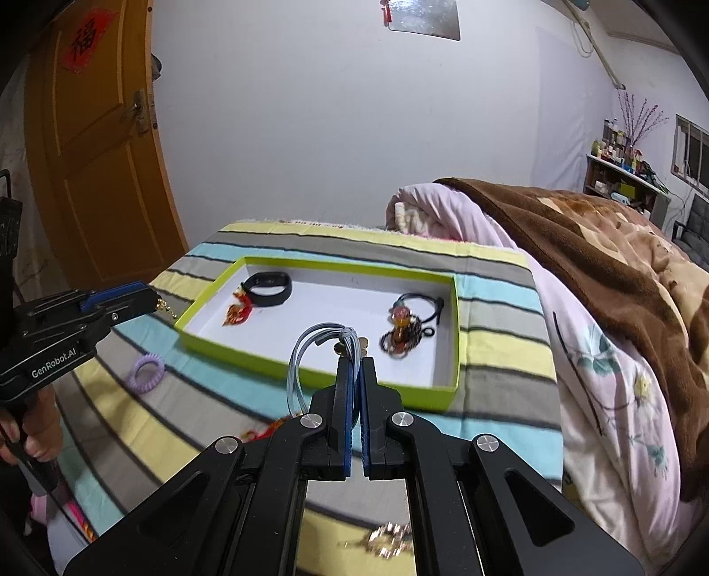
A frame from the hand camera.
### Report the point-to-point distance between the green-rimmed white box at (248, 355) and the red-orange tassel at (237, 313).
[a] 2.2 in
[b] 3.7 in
[b]

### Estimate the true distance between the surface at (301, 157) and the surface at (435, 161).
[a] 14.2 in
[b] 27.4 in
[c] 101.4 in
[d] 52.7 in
[b]

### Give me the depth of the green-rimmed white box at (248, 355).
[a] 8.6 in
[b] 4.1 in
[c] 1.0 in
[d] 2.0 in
[a]

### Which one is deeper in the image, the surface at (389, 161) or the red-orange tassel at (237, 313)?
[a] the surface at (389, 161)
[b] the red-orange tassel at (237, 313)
[a]

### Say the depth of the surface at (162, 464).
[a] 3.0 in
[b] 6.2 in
[b]

